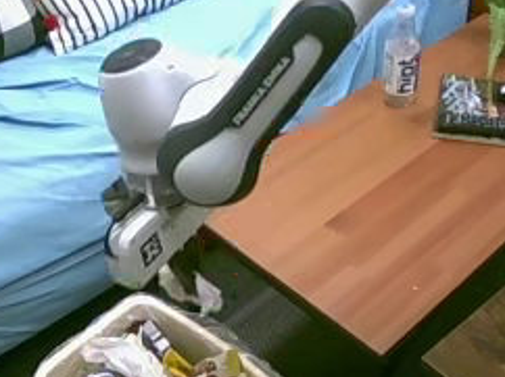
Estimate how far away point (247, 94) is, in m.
0.769
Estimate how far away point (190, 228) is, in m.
0.993
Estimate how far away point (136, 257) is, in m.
0.915
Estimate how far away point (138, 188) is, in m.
0.921
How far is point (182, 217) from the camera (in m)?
0.975
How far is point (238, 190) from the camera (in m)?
0.811
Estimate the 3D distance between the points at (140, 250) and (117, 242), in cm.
2.8
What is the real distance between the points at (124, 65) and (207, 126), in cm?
13.0
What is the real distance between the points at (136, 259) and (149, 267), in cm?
2.8
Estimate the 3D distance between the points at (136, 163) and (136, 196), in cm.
4.5
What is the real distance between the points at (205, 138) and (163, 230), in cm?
21.4
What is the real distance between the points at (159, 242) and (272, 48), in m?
0.316
